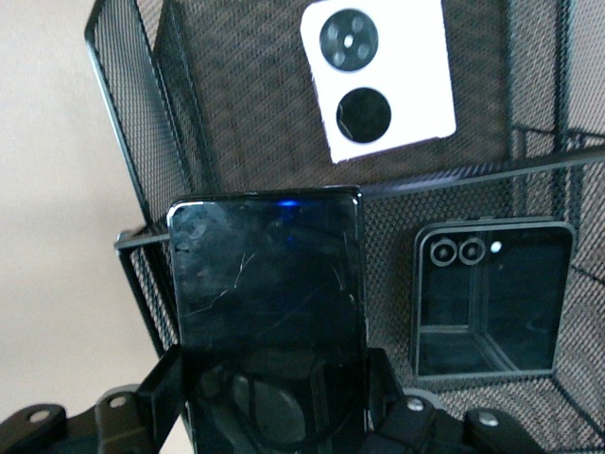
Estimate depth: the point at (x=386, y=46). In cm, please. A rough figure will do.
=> 20 centimetres
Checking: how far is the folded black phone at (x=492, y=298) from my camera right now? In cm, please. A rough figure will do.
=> 18 centimetres
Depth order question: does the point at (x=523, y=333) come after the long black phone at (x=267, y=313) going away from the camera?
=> yes
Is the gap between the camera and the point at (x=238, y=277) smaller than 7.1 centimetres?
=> no
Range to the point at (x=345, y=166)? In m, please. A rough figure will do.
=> 0.30 metres
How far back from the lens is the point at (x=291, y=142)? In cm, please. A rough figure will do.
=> 29 centimetres
